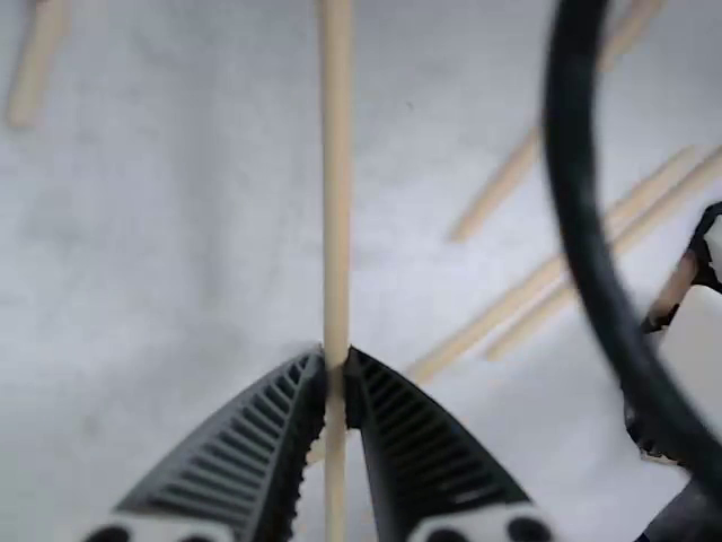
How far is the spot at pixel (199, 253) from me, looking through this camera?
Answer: 15.5 centimetres
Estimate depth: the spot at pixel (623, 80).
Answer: 16.1 centimetres
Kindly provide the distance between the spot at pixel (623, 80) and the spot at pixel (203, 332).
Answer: 15.6 centimetres
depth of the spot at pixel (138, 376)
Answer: 16.8 centimetres
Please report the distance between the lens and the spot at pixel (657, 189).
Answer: 18.2 centimetres
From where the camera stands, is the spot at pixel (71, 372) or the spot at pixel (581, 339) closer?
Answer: The spot at pixel (71, 372)
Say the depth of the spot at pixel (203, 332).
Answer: 16.7 centimetres
